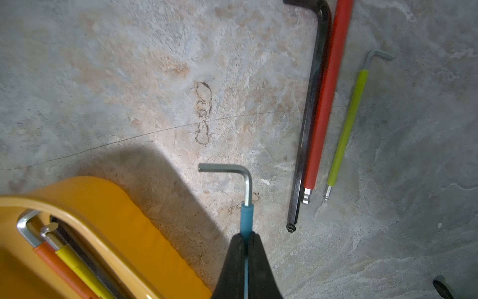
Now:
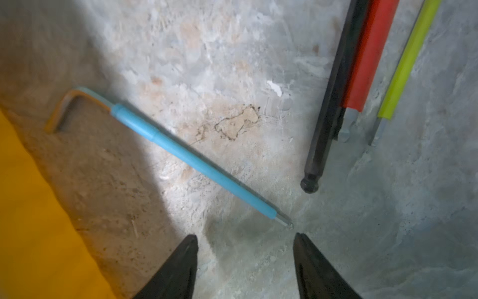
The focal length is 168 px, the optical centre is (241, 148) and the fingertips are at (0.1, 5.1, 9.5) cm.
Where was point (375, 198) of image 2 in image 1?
[334, 226]
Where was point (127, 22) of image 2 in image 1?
[190, 170]
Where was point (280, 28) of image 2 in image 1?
[264, 154]
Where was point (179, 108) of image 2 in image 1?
[218, 201]
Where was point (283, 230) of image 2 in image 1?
[280, 251]
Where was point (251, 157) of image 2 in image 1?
[257, 217]
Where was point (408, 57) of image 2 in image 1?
[339, 152]
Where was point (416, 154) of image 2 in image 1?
[357, 197]
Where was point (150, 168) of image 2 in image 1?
[207, 232]
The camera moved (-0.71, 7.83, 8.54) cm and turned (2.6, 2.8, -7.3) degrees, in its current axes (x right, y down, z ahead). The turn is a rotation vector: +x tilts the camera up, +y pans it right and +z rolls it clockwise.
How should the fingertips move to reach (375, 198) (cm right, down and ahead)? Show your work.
Match in image 1: (334, 226)
Lens distortion: small
With the camera's turn undone = (334, 226) rotated by (-2.6, -2.8, 7.3) degrees = (315, 244)
Parallax in x = 315 - 375 = -60 px
Pixels from centre = 315 - 241 = 74 px
Depth = (focal length × move right - pixels from centre × move ahead) / parallax = (168 × (-0.71) - 74 × 8.54) / (-60) = (-119.28 - 631.96) / (-60) = -751.24 / (-60) = 12.5 cm
Right of the camera ≈ 9.9 cm
Down from the camera ≈ 3.5 cm
Offset = (right, down, depth) - fingertips = (9.9, 3.5, 12.5) - (0.1, 5.1, 9.5) = (9.8, -1.6, 3.0) cm
Is that point where the fingertips would close? no
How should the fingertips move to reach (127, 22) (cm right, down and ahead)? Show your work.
Match in image 1: (190, 170)
Lens distortion: small
With the camera's turn undone = (190, 170) rotated by (-2.6, -2.8, 7.3) degrees = (178, 171)
Parallax in y = 171 - 22 = 149 px
Pixels from centre = 171 - 148 = 23 px
Depth = (focal length × move down - pixels from centre × move ahead) / parallax = (168 × 7.83 - 23 × 8.54) / 149 = (1315.44 - 196.42) / 149 = 1119.02 / 149 = 7.5 cm
Right of the camera ≈ -5.1 cm
Down from the camera ≈ -5.3 cm
Offset = (right, down, depth) - fingertips = (-5.1, -5.3, 7.5) - (0.1, 5.1, 9.5) = (-5.2, -10.4, -2.0) cm
Is that point where the fingertips would close? no
